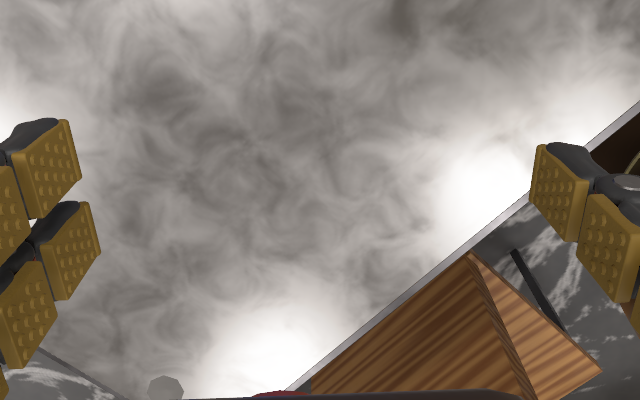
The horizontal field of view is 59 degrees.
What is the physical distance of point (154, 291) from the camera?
0.633 meters

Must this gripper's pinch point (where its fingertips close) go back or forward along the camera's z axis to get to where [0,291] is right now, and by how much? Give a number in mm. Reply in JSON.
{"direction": "back", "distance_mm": 39}

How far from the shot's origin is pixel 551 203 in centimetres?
15.5

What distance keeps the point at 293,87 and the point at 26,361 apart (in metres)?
0.421

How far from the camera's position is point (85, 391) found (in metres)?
1.951

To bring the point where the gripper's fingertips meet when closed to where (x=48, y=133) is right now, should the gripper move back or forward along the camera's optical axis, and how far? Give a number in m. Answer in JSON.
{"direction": "back", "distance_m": 0.021}

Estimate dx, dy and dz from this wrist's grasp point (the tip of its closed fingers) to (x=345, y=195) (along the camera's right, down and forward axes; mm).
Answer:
(29, 2, 411)

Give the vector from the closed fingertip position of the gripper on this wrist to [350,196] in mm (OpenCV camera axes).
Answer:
(35, 3, 411)

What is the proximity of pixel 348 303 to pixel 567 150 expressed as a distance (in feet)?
1.661

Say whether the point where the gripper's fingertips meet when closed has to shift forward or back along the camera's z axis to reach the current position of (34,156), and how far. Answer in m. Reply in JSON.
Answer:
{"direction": "back", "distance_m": 0.031}

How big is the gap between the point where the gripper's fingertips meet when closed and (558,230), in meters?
0.071

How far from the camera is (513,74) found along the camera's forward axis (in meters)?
0.523

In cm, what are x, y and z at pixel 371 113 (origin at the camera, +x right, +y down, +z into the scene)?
(4.9, -8.3, 53.9)

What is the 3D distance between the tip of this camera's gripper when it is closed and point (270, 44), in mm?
368

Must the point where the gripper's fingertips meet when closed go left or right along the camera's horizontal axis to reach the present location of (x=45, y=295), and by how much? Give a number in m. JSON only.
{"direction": "left", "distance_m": 0.066}

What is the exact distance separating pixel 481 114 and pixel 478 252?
1229 millimetres

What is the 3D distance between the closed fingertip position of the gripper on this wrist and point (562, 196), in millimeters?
70

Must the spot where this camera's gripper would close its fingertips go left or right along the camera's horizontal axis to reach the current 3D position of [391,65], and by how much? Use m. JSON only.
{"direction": "right", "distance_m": 0.069}

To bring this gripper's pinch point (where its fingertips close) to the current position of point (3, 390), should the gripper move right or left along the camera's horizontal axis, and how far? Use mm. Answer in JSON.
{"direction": "left", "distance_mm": 66}

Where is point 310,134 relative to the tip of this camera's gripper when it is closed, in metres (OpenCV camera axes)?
(-0.006, -0.057, 0.380)
